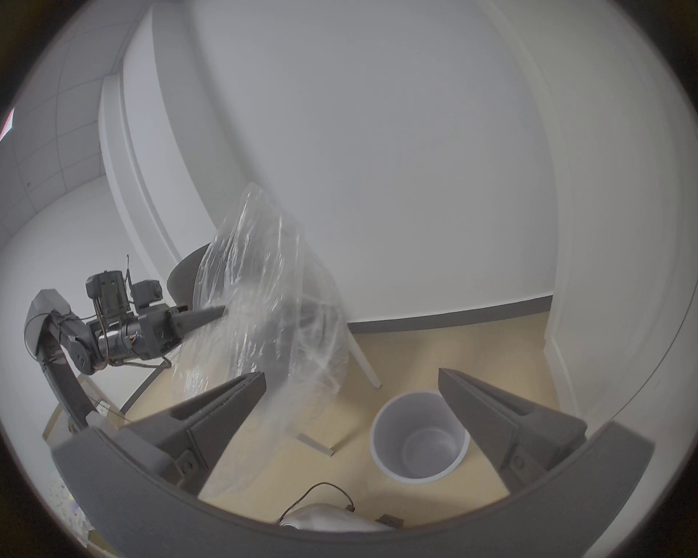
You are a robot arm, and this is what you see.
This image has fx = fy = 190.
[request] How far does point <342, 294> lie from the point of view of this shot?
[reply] I'd say 97.5 cm.
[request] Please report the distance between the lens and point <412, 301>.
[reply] Estimated at 84.2 cm.
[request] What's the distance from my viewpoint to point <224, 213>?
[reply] Approximately 68.7 cm.
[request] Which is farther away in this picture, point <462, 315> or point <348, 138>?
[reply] I'd go with point <462, 315>.
